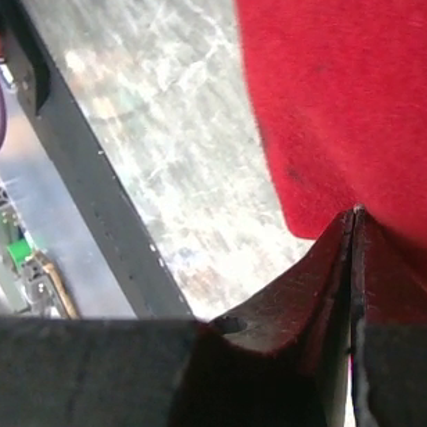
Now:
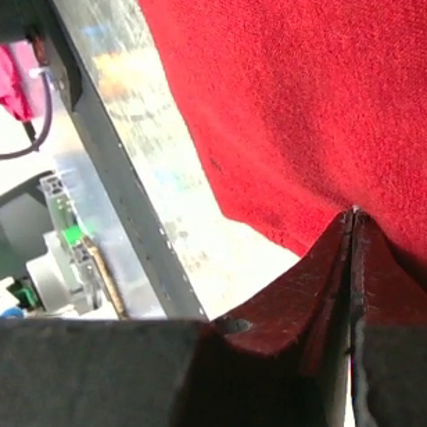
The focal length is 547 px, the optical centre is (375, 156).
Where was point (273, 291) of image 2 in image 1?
on the gripper
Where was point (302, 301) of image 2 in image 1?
on the gripper
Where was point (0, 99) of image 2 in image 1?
out of view
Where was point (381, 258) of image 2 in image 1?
on the gripper
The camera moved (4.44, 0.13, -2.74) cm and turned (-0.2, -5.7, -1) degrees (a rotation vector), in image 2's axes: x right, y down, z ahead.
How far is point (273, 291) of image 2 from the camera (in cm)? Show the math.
Match in image 1: it moves with the camera, so can't triangulate
Estimated depth ≈ 9.1 cm
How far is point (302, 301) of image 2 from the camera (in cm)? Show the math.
Match in image 1: it moves with the camera, so can't triangulate
Estimated depth ≈ 8.6 cm
